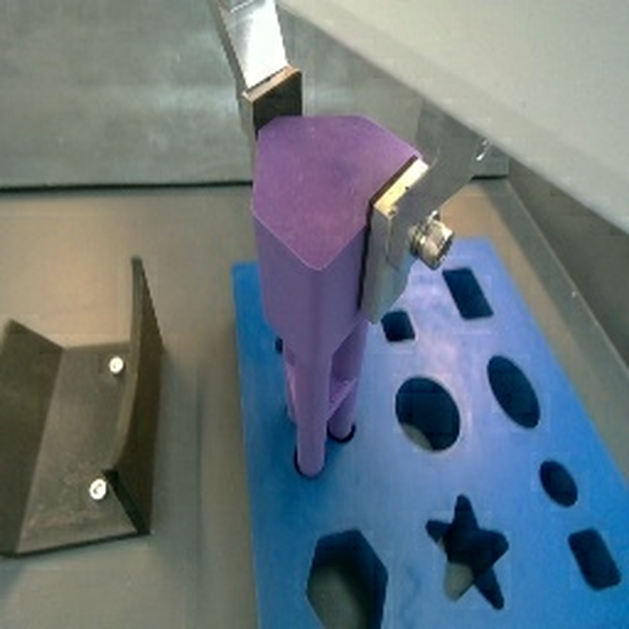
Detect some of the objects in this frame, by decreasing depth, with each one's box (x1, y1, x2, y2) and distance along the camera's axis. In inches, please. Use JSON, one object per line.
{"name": "black bracket", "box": [0, 258, 162, 555], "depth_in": 10.8}
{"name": "blue board with holes", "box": [233, 238, 629, 629], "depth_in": 9.0}

